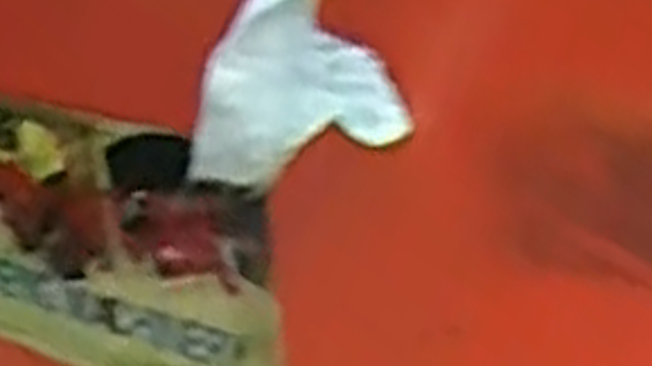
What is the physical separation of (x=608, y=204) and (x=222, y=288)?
0.539 ft

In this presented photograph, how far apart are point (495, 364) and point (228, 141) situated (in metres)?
0.171

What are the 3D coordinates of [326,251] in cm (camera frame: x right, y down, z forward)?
(0.0, 2.3, 54.8)

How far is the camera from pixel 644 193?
42.1cm

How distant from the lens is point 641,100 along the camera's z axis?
0.418 meters

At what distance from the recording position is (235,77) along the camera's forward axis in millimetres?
429

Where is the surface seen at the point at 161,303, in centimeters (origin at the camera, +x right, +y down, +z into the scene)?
(-5.8, 4.3, 57.4)

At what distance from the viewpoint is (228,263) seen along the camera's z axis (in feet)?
1.781

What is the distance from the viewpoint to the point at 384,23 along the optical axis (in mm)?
447

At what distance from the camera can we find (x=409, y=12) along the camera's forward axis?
17.63 inches

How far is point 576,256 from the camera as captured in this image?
1.432 ft

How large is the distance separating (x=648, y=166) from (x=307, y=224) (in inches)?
5.80

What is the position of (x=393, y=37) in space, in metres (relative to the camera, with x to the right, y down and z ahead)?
(0.019, -0.040, 0.451)

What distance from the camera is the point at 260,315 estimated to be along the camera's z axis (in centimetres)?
55.6

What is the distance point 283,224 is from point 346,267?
3.3 centimetres

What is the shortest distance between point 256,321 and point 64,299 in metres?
0.097

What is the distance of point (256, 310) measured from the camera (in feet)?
1.822
